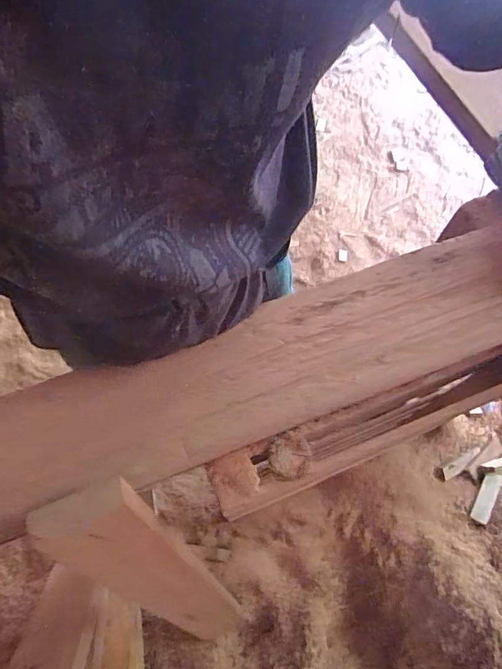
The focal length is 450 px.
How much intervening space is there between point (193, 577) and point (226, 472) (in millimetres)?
281

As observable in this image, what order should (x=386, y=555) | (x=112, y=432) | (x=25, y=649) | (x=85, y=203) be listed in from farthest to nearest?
(x=386, y=555), (x=25, y=649), (x=112, y=432), (x=85, y=203)

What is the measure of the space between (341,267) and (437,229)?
1.065ft

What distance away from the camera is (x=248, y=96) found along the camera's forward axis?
9.09 inches

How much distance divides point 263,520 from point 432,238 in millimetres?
982

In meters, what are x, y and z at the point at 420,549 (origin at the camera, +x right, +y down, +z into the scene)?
(0.349, 0.444, 0.895)

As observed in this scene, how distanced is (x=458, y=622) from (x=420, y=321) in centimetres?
61.6

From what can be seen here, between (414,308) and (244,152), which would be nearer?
(244,152)

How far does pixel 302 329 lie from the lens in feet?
1.841

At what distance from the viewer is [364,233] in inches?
56.79

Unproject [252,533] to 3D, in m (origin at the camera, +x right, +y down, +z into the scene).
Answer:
(0.005, 0.462, 1.012)

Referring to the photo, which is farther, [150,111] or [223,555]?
[223,555]

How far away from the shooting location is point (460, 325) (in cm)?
57.1

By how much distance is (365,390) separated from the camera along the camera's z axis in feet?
1.754

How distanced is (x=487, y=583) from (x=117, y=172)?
0.965m

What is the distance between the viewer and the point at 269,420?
0.516 meters

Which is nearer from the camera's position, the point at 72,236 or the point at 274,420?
the point at 72,236

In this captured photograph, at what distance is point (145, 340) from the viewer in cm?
44.3

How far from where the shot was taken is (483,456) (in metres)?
1.024

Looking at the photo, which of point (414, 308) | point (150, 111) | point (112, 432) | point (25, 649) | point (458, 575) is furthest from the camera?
point (458, 575)

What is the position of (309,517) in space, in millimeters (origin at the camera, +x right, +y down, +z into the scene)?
(137, 426, 1017)

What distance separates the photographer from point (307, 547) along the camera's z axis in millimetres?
984

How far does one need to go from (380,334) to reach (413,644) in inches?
26.03
